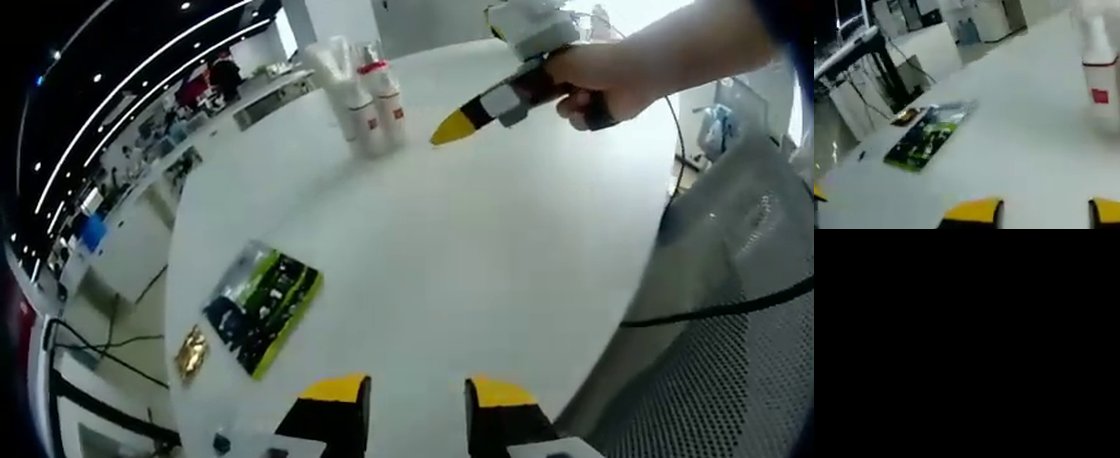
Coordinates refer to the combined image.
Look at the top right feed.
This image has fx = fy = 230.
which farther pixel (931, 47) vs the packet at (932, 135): pixel (931, 47)
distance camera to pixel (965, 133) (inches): 12.2
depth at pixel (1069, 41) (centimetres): 44.4
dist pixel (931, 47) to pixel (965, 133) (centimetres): 178.4
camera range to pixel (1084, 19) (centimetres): 15.8
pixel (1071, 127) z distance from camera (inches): 8.9
